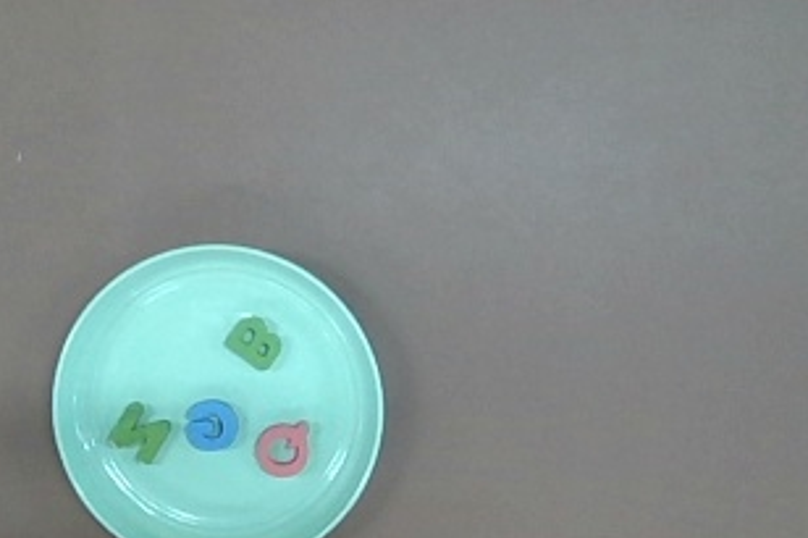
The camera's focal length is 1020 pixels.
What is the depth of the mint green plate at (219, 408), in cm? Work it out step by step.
Physical span ≈ 19.6 cm
Opposite edges: (53, 409), (381, 409)
Span in the image = 381 - 53 = 328 px
Distance = focal length · physical span / span in the image = 1020 · 19.6 / 328 = 61.0 cm
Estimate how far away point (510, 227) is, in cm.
60.9
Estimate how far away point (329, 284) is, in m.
0.62
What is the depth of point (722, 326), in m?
0.61
